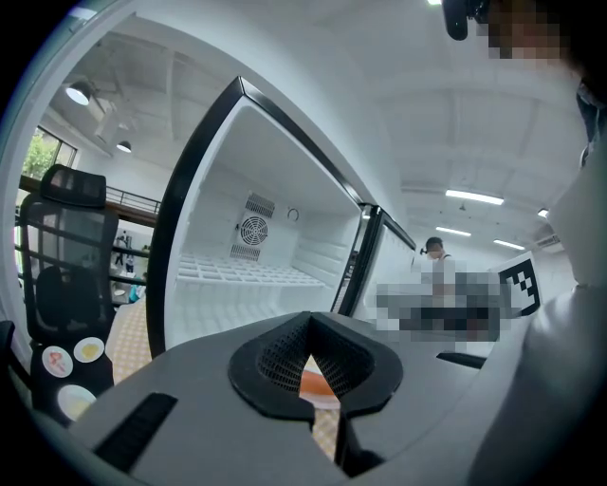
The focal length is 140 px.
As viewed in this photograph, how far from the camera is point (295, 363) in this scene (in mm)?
84

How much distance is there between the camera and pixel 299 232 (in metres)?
0.512

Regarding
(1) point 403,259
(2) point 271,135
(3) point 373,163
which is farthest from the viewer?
(3) point 373,163

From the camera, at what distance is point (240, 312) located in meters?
0.383

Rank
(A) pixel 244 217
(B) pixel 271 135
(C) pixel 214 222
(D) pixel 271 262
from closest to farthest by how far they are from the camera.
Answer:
(B) pixel 271 135 → (C) pixel 214 222 → (A) pixel 244 217 → (D) pixel 271 262

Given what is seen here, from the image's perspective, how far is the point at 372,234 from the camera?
0.370 m

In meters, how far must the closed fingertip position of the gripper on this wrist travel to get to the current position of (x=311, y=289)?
0.335

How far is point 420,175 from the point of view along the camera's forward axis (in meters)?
2.749

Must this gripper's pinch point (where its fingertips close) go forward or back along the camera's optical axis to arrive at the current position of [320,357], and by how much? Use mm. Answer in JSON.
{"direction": "back", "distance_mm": 20}

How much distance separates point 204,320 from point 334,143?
68.14 inches

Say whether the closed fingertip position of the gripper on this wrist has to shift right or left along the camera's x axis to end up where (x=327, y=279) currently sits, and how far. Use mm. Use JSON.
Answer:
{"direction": "right", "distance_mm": 53}

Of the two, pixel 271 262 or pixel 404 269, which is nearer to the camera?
pixel 271 262

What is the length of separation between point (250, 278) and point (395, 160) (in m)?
3.824

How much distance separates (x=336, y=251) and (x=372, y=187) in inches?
86.98

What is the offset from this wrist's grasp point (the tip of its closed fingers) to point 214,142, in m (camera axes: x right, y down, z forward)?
(-0.104, -0.158, 0.007)

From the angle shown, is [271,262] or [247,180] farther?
[271,262]

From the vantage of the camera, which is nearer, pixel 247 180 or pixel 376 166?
pixel 247 180

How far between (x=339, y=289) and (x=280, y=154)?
0.356 metres

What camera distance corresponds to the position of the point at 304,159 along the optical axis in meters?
0.223

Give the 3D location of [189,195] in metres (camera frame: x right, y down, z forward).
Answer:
(-0.116, -0.047, 0.115)

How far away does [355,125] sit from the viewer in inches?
61.33

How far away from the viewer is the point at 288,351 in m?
0.079

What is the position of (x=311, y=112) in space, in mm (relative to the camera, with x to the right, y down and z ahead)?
(46, -1211, 1060)

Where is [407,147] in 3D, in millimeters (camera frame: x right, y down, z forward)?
(1999, -1892, 2187)

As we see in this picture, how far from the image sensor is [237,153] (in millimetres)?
231

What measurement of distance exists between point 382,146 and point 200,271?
10.278ft

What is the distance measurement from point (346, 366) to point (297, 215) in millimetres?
464
